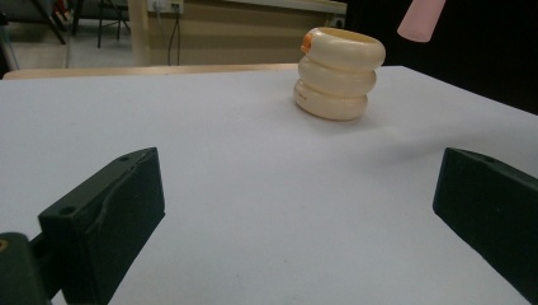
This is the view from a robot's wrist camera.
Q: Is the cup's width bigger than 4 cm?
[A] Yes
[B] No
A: A
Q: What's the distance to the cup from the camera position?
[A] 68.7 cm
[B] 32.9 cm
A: B
